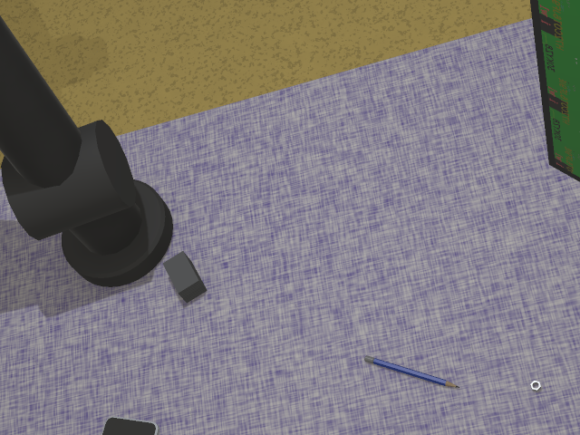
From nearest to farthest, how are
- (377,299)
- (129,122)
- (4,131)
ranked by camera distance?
(4,131)
(377,299)
(129,122)

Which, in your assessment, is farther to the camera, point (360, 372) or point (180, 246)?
point (180, 246)

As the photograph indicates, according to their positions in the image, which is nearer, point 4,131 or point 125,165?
point 4,131

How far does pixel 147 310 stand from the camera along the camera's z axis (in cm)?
126.2

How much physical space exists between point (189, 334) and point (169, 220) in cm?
15.9

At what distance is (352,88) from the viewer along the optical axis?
1.339 meters

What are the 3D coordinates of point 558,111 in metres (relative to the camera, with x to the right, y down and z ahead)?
(0.255, -0.101, 0.962)

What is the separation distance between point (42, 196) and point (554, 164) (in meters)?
0.564

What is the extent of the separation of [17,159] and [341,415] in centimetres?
45.5

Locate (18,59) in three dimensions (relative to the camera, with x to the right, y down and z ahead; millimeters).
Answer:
(-279, -163, 1045)

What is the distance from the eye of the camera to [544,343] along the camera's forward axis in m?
1.102

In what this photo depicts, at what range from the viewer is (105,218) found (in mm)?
1215

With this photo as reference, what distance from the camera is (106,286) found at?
1291 millimetres

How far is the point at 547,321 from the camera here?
1113 mm

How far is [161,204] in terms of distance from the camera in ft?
4.243

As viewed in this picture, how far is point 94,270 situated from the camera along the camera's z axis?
127.0cm

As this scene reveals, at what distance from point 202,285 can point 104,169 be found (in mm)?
198
